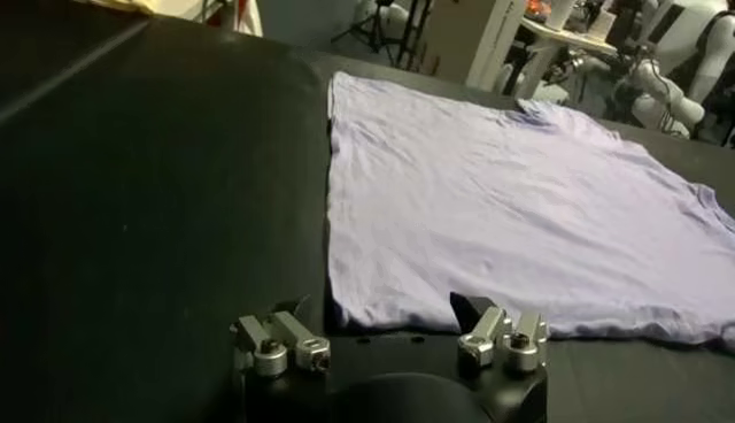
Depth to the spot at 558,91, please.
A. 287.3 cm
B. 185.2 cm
A.
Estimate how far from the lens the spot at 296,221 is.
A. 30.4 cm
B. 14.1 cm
A.
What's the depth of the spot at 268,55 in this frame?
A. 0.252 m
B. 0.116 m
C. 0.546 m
C.
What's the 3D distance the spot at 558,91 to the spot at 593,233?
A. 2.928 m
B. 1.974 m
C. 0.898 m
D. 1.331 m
A.
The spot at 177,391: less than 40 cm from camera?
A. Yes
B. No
A.
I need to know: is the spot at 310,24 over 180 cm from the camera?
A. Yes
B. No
A.
